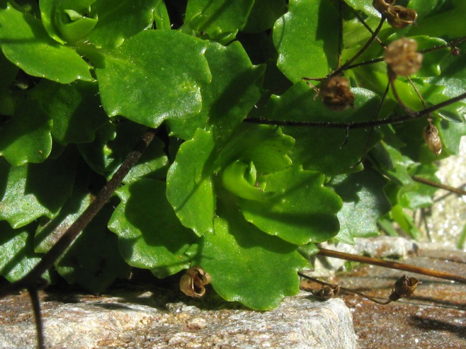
The dark woody stem at (354, 57) to the green leaf at (248, 262), how far? Answer in a sentence.
Answer:
They're about 3.5 cm apart.
Determine the physical width of the green leaf at (248, 262). Answer in a sentence.
Answer:
It's about 1.6 cm across.
